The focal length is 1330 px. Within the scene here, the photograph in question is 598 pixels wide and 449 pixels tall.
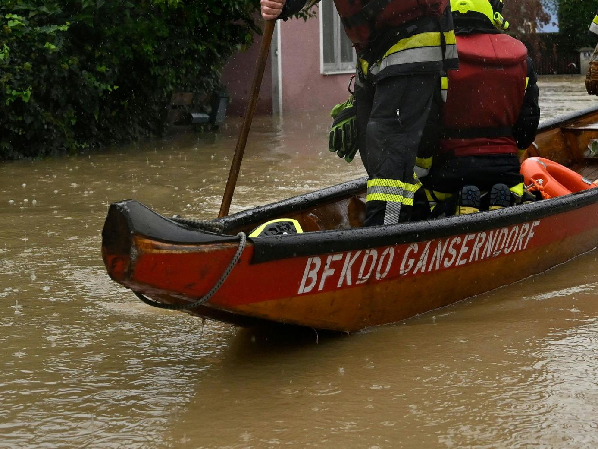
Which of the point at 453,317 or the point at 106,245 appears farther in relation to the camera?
the point at 453,317

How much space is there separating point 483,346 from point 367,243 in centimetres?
63

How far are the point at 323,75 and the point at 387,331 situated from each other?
17.4m

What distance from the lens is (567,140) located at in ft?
34.7

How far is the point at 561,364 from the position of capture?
4.94 metres

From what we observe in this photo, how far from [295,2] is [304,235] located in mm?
1291

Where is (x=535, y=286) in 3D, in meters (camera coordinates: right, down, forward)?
(1.16, 0.31, 6.48)

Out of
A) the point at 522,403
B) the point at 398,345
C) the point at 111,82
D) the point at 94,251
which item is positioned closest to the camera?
the point at 522,403

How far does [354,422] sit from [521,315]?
1696 millimetres

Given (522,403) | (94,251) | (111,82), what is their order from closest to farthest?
1. (522,403)
2. (94,251)
3. (111,82)

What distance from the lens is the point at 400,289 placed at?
5575 mm

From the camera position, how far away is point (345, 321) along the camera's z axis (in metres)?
5.44

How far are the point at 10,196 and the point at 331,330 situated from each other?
5858 mm

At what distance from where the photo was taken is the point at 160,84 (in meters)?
15.6

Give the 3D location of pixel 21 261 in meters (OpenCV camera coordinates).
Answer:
(-1.53, 0.20, 7.77)

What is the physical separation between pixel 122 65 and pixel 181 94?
3428mm

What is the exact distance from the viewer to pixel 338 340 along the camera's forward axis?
5.49 metres

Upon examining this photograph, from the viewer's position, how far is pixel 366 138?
6216 millimetres

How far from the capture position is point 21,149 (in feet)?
45.3

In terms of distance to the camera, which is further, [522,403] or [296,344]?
[296,344]

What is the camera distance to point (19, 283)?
23.4 ft

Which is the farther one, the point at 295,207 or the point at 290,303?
the point at 295,207

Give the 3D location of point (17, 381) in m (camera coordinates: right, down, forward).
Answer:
(-1.02, 0.57, 5.16)
